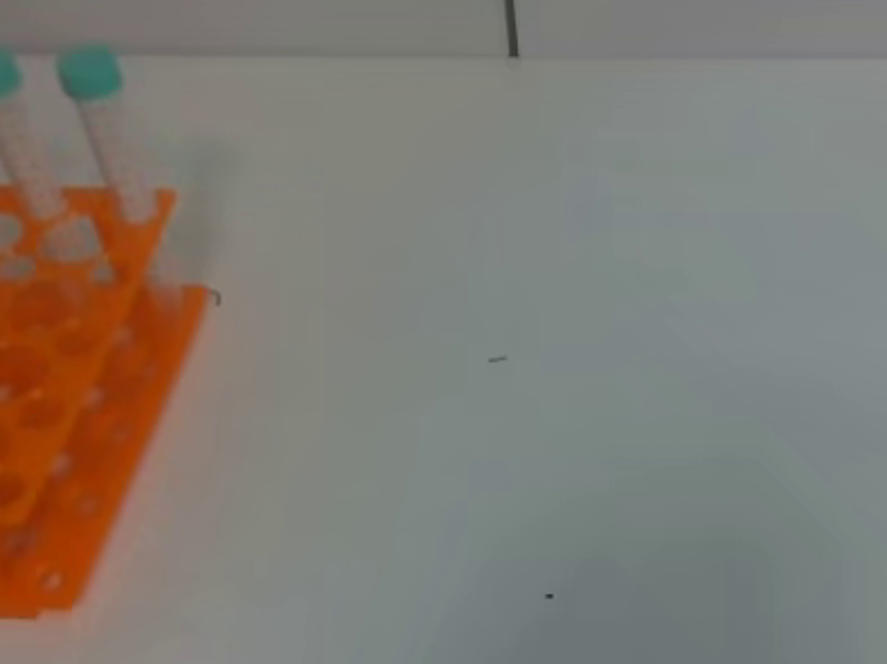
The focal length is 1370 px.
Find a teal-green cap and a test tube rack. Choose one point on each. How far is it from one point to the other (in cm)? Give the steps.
Teal-green cap: at (88, 70), depth ≈ 47.5 cm
Test tube rack: at (34, 363), depth ≈ 46.0 cm
Offset across the image ≈ 10.3 cm
Depth offset = 47.5 - 46.0 = 1.5 cm
Distance = √(offset across the image² + depth offset²) = √(10.3² + 1.5²) = 10.4 cm
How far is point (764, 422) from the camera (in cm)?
51.4
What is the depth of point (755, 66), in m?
0.67
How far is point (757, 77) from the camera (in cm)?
66.6
